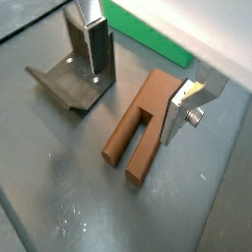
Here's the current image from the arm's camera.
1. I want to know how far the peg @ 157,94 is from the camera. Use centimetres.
~24.3 cm
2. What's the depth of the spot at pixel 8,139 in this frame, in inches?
~9.6 in
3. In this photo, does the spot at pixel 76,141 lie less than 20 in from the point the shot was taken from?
yes
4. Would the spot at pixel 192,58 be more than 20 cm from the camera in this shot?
yes
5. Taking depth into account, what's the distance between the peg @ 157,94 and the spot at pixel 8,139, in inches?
~9.6 in
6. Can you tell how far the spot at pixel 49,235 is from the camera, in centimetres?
~18.1 cm
